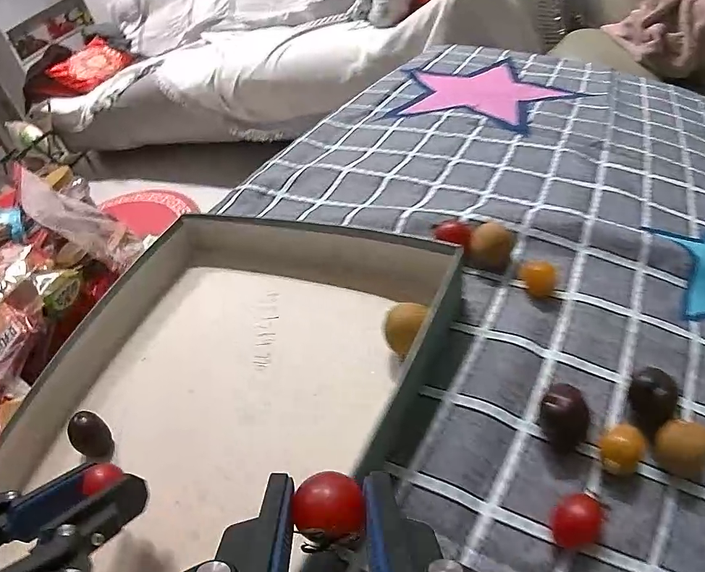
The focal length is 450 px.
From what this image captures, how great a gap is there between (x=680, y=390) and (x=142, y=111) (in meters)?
1.983

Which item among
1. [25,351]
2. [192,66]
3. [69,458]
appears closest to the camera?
[69,458]

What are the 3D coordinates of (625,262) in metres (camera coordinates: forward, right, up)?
(0.238, 0.167, 0.022)

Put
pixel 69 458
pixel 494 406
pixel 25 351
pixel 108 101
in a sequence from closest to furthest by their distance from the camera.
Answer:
pixel 494 406 < pixel 69 458 < pixel 25 351 < pixel 108 101

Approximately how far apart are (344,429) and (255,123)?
4.495ft

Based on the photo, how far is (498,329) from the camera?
225 mm

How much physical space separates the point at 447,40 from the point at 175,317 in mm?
857

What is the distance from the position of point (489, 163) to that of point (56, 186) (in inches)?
28.70

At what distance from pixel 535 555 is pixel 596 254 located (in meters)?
0.182

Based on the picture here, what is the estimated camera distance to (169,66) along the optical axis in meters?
1.531

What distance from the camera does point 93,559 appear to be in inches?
6.56

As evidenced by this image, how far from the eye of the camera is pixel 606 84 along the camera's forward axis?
43.4 cm

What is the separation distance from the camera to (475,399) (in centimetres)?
19.7

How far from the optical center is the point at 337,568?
15.4 cm

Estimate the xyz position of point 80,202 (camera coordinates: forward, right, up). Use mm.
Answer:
(673, -468, 169)

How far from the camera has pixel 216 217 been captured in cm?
30.4

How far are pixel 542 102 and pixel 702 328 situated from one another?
1.016 ft

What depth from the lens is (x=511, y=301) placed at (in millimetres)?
237

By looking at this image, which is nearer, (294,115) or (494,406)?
(494,406)

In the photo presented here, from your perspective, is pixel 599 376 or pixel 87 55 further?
pixel 87 55

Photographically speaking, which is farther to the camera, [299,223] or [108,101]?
[108,101]

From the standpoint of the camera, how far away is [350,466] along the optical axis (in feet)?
0.606

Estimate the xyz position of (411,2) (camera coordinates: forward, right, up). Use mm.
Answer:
(1018, 166, 776)
